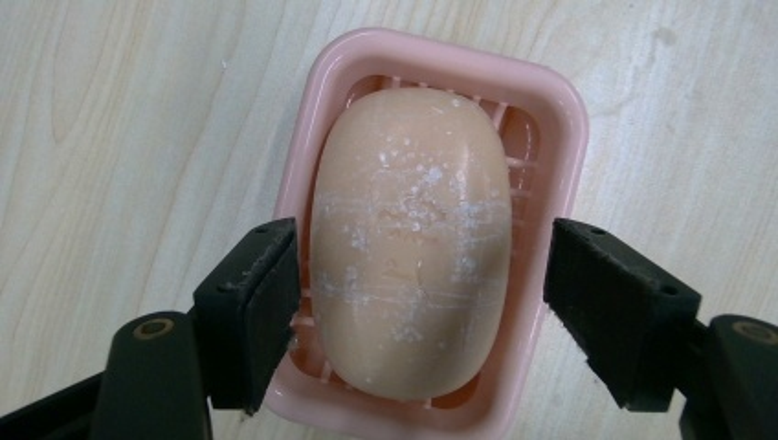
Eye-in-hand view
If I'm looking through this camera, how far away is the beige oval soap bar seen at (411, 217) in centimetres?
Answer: Around 10.5 centimetres.
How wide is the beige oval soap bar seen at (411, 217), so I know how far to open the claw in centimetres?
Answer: 5.4 centimetres or so.
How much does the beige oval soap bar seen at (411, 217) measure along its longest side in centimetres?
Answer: Estimated 8.8 centimetres.
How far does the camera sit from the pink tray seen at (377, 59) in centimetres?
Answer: 11.9 centimetres from the camera.
